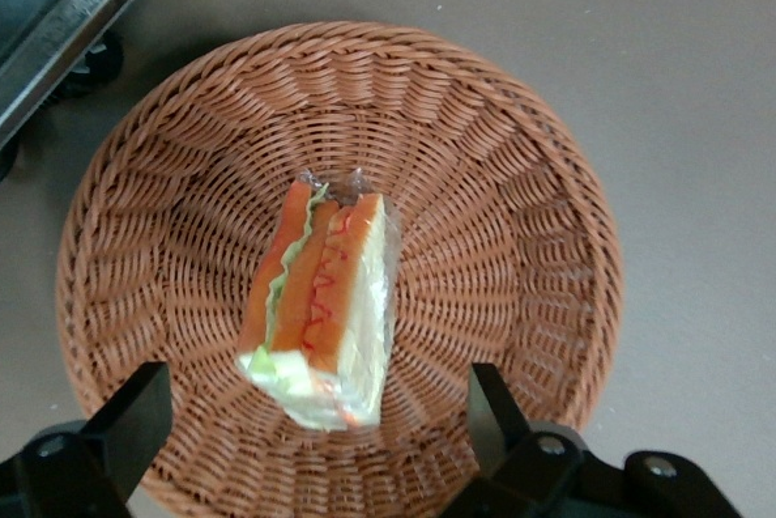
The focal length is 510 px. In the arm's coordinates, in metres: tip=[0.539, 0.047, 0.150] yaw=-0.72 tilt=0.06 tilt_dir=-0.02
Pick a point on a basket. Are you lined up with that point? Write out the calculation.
Basket: pixel (489, 152)
Going straight down, the gripper lands at: (325, 353)
Error right in the picture ≈ 0.091 m
Error up in the picture ≈ 0.068 m
Picture right, in the arm's axes = (cos(yaw), sin(yaw)) = (cos(-0.72), sin(-0.72)) = (0.752, -0.659)
Picture up, in the arm's axes = (-sin(yaw), cos(yaw)) = (0.659, 0.752)
Move = error right × picture right + error up × picture up = 0.091 × (0.752, -0.659) + 0.068 × (0.659, 0.752) = (0.113, -0.009) m
New position = tip + move = (0.539, 0.047) + (0.113, -0.009) = (0.652, 0.038) m
Distance to move = √(0.113² + (-0.009)²) = 0.113 m
Lined up (within 0.02 m)? 0.113 ≥ 0.02, so no
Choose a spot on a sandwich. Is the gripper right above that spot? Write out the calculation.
Sandwich: pixel (319, 302)
Going straight down, the gripper lands at: (325, 353)
Error right in the picture ≈ -0.002 m
Error up in the picture ≈ 0.011 m
Picture right, in the arm's axes = (cos(yaw), sin(yaw)) = (cos(-0.72), sin(-0.72)) = (0.752, -0.659)
Picture up, in the arm's axes = (-sin(yaw), cos(yaw)) = (0.659, 0.752)
Move = error right × picture right + error up × picture up = -0.002 × (0.752, -0.659) + 0.011 × (0.659, 0.752) = (0.006, 0.010) m
New position = tip + move = (0.539, 0.047) + (0.006, 0.010) = (0.545, 0.057) m
Distance to move = √(0.006² + 0.010²) = 0.012 m
Lined up (within 0.02 m)? 0.012 < 0.02, so yes
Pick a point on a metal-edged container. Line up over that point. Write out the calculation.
Metal-edged container: pixel (45, 34)
Going straight down, the gripper lands at: (325, 353)
Error right in the picture ≈ -0.115 m
Error up in the picture ≈ 0.120 m
Picture right, in the arm's axes = (cos(yaw), sin(yaw)) = (cos(-0.72), sin(-0.72)) = (0.752, -0.659)
Picture up, in the arm's axes = (-sin(yaw), cos(yaw)) = (0.659, 0.752)
Move = error right × picture right + error up × picture up = -0.115 × (0.752, -0.659) + 0.120 × (0.659, 0.752) = (-0.007, 0.166) m
New position = tip + move = (0.539, 0.047) + (-0.007, 0.166) = (0.532, 0.213) m
Distance to move = √((-0.007)² + 0.166²) = 0.166 m
Lined up before the move (within 0.02 m)? 0.166 ≥ 0.02, so no
